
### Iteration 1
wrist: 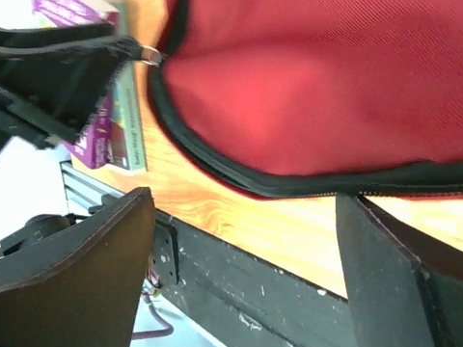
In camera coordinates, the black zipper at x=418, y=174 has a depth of 7 inches.

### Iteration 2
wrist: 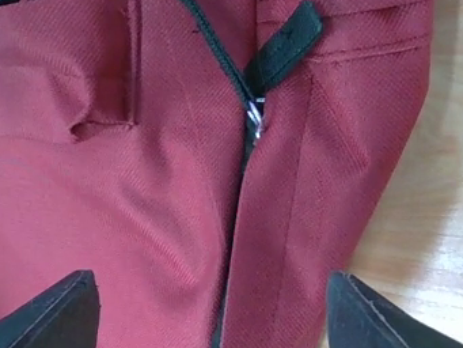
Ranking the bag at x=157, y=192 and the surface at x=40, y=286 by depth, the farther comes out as the surface at x=40, y=286.
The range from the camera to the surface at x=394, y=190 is 8 inches.
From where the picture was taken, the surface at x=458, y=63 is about 8 inches away.
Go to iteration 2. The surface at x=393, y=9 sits 6 inches from the camera.
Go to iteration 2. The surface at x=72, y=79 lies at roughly 8 inches from the camera.
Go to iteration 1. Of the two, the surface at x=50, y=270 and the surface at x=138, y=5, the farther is the surface at x=138, y=5.
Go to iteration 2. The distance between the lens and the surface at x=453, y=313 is 8 inches.
